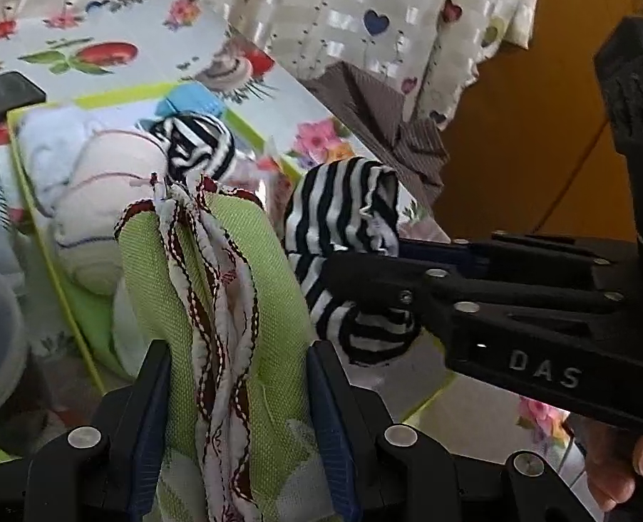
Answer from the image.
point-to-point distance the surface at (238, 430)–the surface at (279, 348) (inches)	1.0
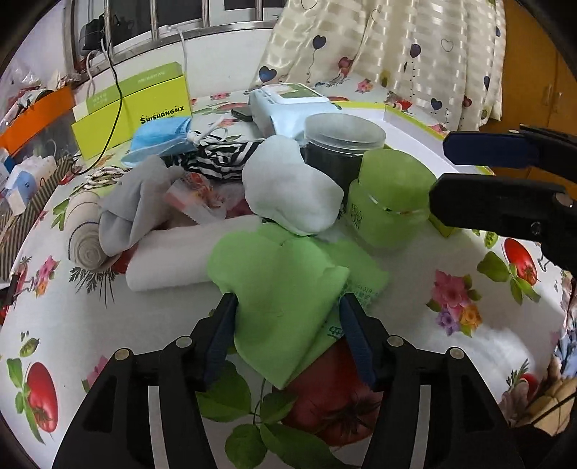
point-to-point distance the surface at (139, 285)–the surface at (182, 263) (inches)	1.4
